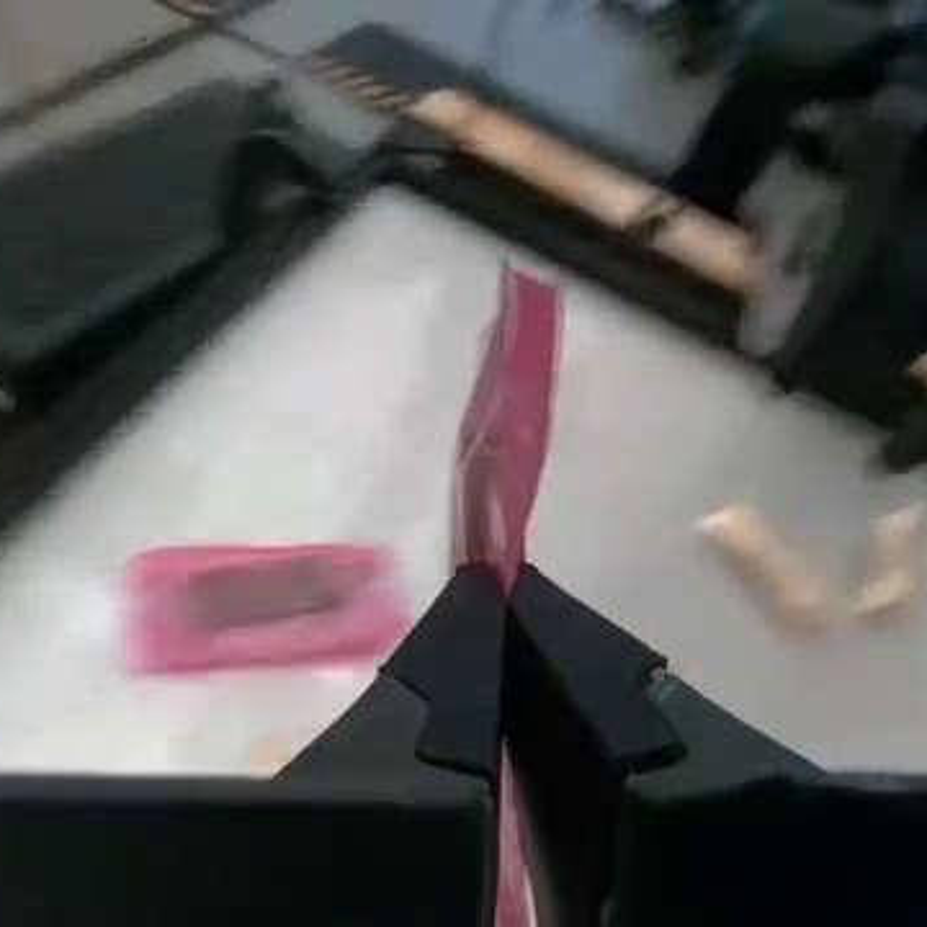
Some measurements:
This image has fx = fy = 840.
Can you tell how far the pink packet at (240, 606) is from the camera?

346 millimeters

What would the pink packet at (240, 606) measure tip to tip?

113 millimeters

